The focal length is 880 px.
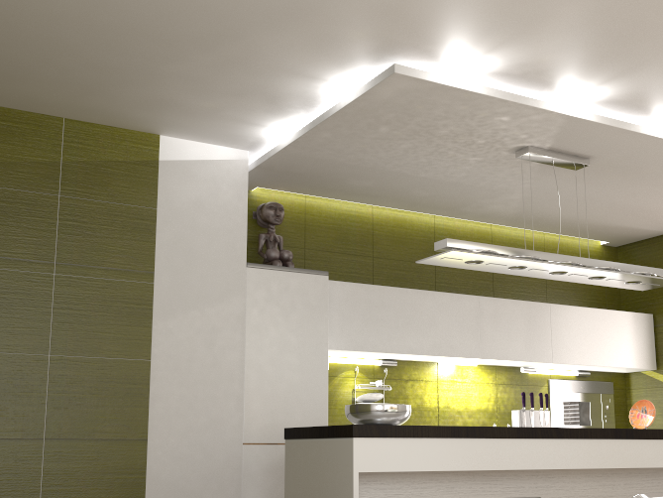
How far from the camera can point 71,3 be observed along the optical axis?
11.5 ft

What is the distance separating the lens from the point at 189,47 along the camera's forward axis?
153 inches

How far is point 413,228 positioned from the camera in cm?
624

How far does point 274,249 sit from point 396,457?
6.47ft

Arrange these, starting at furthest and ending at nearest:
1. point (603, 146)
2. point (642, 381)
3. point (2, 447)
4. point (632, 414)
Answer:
point (642, 381), point (632, 414), point (603, 146), point (2, 447)

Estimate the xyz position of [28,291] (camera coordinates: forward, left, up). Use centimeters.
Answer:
(443, 152, -21)

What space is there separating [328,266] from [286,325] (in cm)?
86

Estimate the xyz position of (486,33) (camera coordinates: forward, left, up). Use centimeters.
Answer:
(373, -65, 91)

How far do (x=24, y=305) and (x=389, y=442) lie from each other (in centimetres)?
199

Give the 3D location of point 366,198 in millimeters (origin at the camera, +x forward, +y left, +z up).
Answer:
(5849, -231, 331)

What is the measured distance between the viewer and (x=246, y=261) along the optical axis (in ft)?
16.5

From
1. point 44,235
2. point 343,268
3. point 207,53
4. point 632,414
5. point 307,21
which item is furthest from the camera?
point 343,268

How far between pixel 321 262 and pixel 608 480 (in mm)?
2285

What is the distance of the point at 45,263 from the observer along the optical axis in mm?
4493

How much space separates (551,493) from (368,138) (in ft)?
6.76

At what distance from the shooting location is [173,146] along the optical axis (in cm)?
497

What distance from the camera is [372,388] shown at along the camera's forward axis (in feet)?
18.8

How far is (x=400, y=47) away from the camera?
3861 mm

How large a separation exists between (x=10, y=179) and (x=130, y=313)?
91cm

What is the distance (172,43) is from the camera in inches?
151

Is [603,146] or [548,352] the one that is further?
[548,352]

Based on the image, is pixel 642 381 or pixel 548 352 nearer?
pixel 548 352
